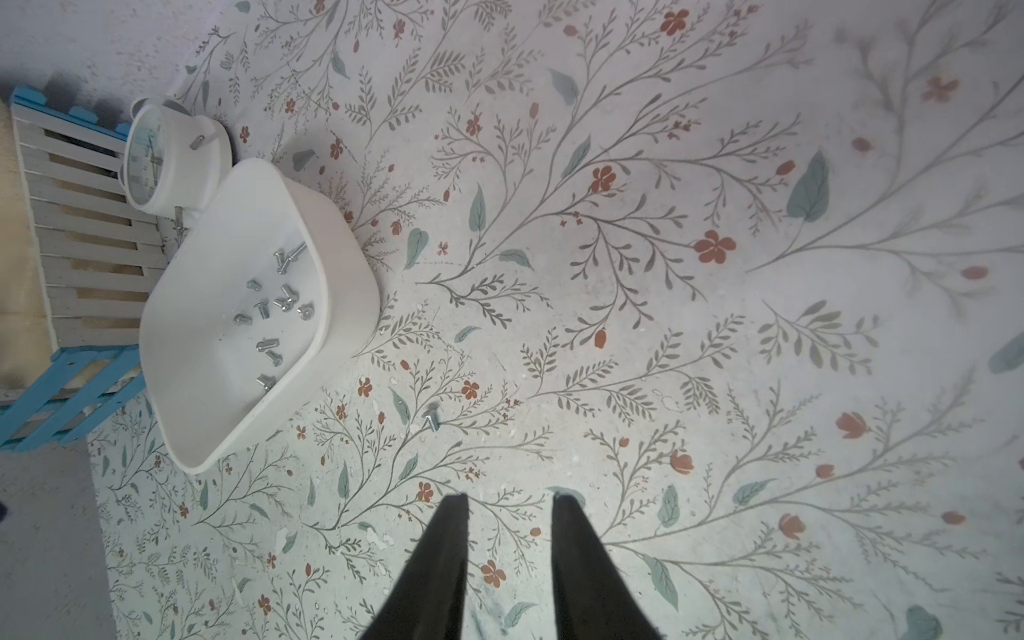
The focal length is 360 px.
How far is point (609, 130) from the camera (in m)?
0.226
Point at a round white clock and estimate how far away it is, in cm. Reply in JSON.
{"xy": [176, 167], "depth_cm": 34.5}
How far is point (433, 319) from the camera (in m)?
0.281
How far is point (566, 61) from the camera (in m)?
0.237
